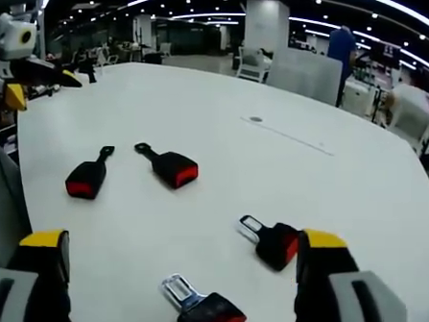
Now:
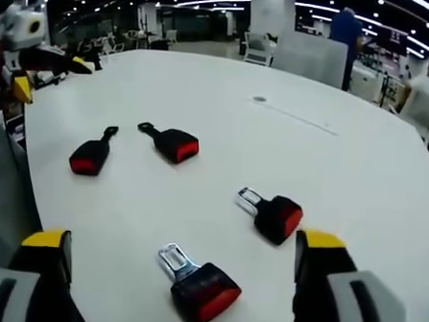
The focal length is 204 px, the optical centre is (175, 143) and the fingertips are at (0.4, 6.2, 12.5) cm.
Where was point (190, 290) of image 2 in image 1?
[197, 319]
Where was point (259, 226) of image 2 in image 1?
[261, 253]
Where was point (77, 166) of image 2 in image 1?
[73, 190]
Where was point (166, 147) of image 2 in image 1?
[165, 171]
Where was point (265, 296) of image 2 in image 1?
[268, 320]
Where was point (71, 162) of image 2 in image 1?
[67, 185]
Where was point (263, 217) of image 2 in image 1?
[264, 244]
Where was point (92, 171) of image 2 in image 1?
[89, 195]
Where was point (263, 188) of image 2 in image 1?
[263, 214]
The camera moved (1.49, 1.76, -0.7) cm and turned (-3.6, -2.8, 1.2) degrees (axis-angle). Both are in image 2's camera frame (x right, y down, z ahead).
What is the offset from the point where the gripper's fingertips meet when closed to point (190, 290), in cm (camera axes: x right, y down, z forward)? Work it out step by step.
In image 1: (197, 319)
Lens distortion: too large to triangulate
Depth ≈ 13.3 cm
Right of the camera ≈ 1.2 cm
Down from the camera ≈ 11.8 cm
Offset = (right, down, depth) − fingertips = (1.2, 11.8, 13.3) − (0.4, 6.2, 12.5) = (0.8, 5.6, 0.8) cm
Between the fingers? no
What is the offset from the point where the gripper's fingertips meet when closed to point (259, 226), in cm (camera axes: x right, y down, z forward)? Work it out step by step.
In image 1: (261, 253)
Lens distortion: too large to triangulate
Depth ≈ 20.3 cm
Right of the camera ≈ 9.5 cm
Down from the camera ≈ 9.3 cm
Offset = (right, down, depth) − fingertips = (9.5, 9.3, 20.3) − (0.4, 6.2, 12.5) = (9.1, 3.1, 7.8) cm
Between the fingers? no
